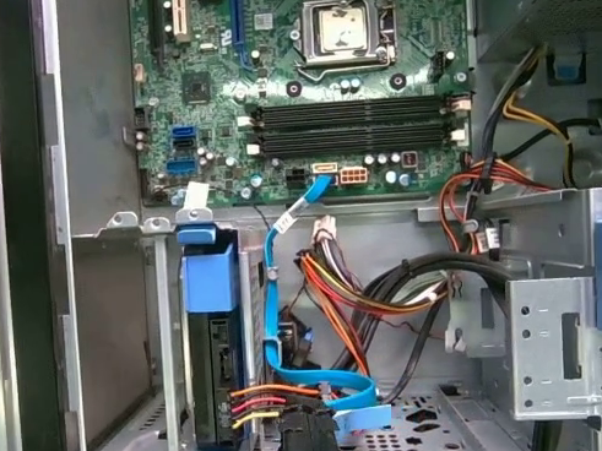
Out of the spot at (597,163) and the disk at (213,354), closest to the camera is the disk at (213,354).
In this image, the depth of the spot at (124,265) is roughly 0.34 m.
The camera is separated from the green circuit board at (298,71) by 0.36 m.
